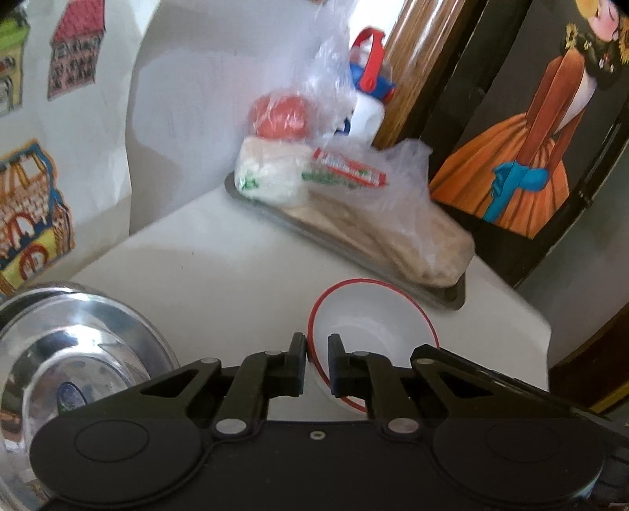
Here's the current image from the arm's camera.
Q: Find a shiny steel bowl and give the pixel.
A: (79, 354)
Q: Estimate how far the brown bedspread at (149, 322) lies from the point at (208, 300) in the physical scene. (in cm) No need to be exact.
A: No brown bedspread in view.
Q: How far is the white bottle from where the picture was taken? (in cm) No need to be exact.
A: 33
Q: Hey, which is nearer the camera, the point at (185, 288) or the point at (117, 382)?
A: point at (117, 382)
